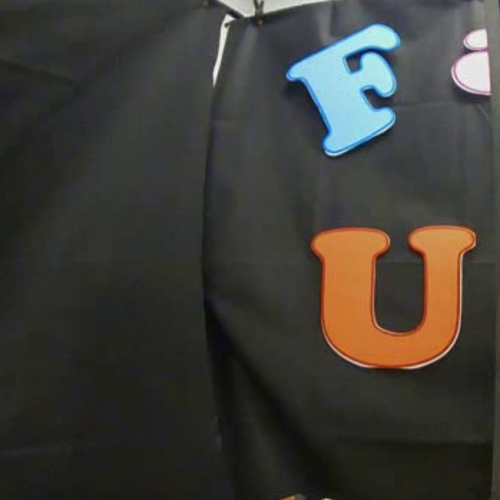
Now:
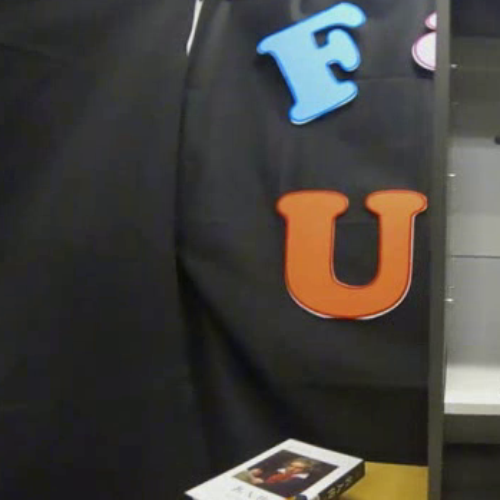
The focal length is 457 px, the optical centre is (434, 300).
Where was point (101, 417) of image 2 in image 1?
[117, 467]
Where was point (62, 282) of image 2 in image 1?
[76, 321]
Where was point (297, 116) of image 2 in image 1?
[331, 147]
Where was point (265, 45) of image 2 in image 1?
[295, 71]
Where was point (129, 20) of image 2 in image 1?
[149, 41]
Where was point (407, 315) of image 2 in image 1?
[457, 364]
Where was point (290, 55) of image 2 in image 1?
[321, 81]
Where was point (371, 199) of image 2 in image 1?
[415, 237]
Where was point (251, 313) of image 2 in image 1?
[285, 360]
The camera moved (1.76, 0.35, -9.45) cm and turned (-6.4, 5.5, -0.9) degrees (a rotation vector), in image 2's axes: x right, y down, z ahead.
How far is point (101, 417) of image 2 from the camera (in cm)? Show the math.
Same point in image 1: (117, 467)
Lens distortion: too large to triangulate
Depth ≈ 72.1 cm
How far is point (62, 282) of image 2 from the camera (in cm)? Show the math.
Same point in image 1: (76, 321)
Lens distortion: too large to triangulate
Depth ≈ 64.5 cm
